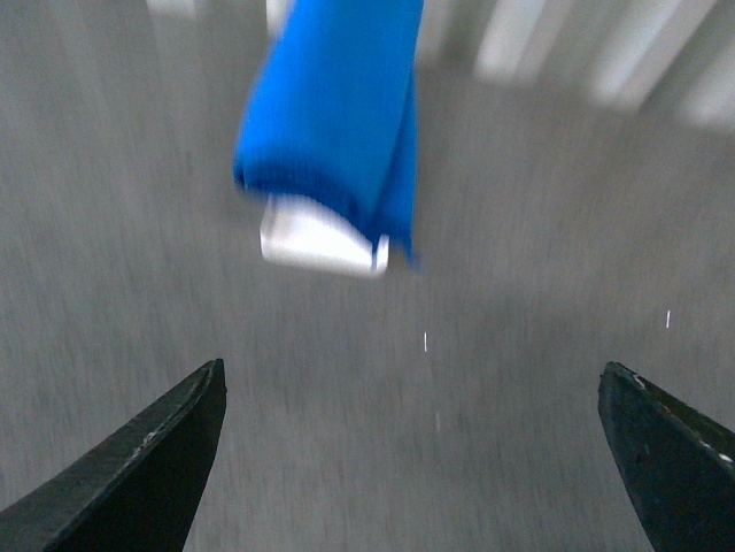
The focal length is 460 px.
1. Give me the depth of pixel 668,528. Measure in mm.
~81 mm.
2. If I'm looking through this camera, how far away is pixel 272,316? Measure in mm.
~344 mm.
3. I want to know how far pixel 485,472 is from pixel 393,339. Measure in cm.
~11 cm.
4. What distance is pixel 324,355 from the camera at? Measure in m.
~0.33 m.
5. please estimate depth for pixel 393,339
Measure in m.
~0.35 m.
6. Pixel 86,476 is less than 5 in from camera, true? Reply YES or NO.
YES.
